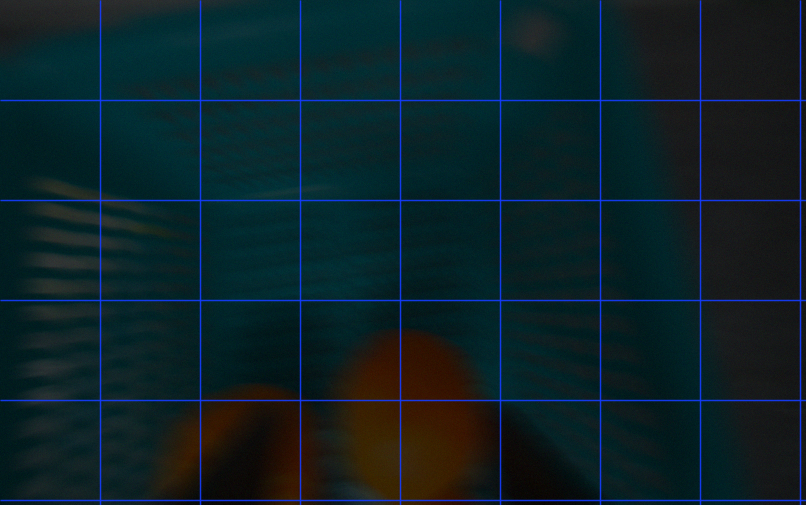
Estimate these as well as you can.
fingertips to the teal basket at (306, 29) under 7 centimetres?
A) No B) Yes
A)
